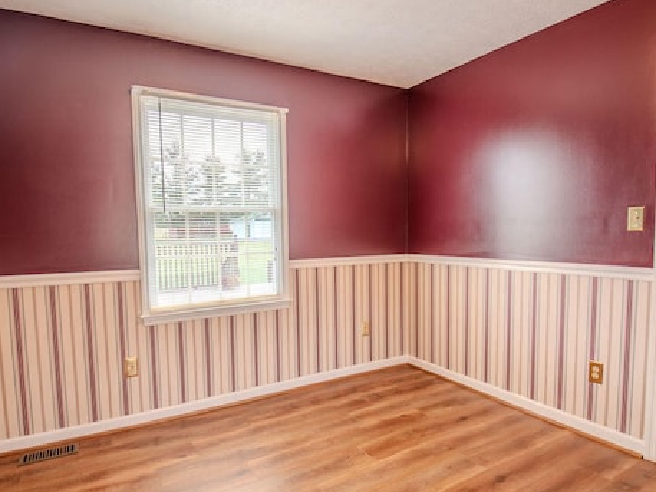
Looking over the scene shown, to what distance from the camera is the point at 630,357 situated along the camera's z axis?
2228mm

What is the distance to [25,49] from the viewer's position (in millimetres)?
2162

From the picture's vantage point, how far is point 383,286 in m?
3.46

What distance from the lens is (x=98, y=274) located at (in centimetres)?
234

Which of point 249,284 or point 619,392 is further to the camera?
point 249,284

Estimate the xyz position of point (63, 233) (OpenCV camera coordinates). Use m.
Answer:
(-1.48, -0.07, 2.26)

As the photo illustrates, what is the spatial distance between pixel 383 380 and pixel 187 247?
5.82 ft

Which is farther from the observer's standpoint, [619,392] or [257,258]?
[257,258]

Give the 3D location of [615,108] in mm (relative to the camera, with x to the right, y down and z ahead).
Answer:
(1499, -718, 2261)

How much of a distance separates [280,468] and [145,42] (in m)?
2.50

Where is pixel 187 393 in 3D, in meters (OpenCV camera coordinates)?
(-0.91, 0.96, 2.62)

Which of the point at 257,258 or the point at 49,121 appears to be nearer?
the point at 49,121

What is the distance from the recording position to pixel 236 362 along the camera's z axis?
2.80m

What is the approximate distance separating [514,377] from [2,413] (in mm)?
3046

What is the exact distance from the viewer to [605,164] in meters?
2.31

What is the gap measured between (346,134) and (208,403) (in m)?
2.19

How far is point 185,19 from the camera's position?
229cm

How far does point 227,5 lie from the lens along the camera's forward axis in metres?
2.16

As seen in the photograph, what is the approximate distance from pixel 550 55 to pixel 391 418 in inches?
93.6

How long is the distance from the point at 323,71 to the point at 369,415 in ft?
7.96

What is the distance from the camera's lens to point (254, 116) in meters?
2.81
